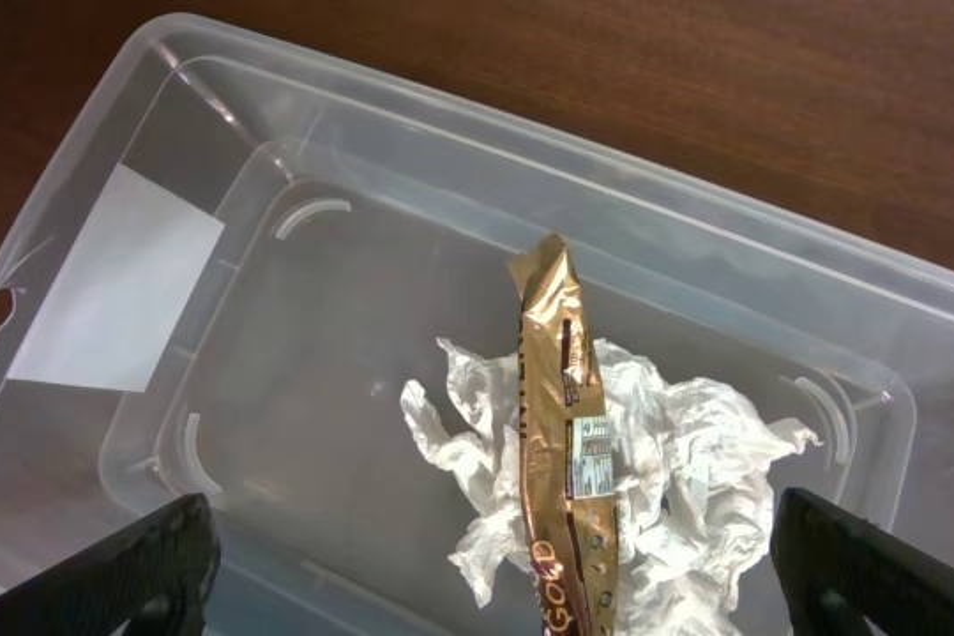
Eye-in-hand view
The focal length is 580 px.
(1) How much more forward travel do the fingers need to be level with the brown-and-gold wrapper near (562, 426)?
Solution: 10.1 centimetres
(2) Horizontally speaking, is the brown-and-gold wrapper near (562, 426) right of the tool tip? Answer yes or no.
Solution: Yes
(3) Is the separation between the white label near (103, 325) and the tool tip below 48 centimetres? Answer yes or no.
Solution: Yes
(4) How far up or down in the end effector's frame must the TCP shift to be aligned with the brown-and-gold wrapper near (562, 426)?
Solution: Down by 5.6 centimetres
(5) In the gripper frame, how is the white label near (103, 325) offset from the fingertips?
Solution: Left by 15.0 centimetres, then down by 2.5 centimetres, then forward by 12.2 centimetres
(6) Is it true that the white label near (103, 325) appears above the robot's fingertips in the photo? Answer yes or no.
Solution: Yes
